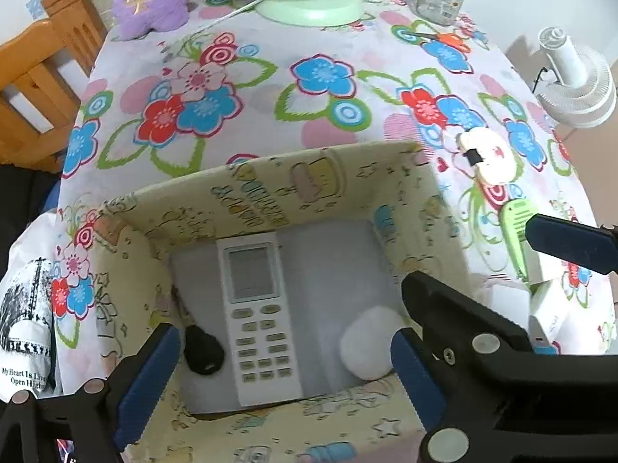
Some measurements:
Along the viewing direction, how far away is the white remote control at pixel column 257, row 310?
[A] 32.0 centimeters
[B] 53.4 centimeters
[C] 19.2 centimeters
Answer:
C
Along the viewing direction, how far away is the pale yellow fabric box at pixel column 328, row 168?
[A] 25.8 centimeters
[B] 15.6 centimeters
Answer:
B
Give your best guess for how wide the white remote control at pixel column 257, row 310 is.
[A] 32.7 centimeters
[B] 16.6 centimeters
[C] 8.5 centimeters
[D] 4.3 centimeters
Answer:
D
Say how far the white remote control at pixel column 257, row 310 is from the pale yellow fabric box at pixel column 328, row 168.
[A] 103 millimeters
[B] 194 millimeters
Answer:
A
